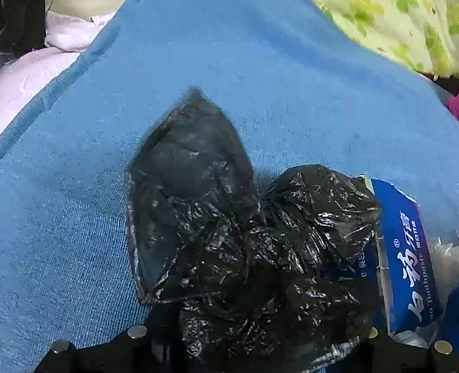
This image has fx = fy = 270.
<question>Which sits closer to the camera, the blue blanket at (250,68) or the blue toothpaste box at (406,255), in this frame?</question>
<answer>The blue toothpaste box</answer>
<question>Which sits closer to the camera, point (264,100) or the crumpled black plastic bag at (250,263), in this frame?</question>
<answer>The crumpled black plastic bag at (250,263)</answer>
<question>Which sits closer to the camera, point (215,89) or point (154,2), in this frame?</question>
<answer>Point (215,89)</answer>
<question>Which sits closer to the camera, point (359,41) or point (306,359), in this frame?</question>
<answer>Point (306,359)</answer>
<question>Which sits closer to the camera, point (411,181) or point (418,207), in this frame?</question>
<answer>Point (418,207)</answer>
<question>The blue blanket at (250,68) to the crumpled black plastic bag at (250,263), how far? Roughly is fine.</question>
<answer>About 21 cm</answer>
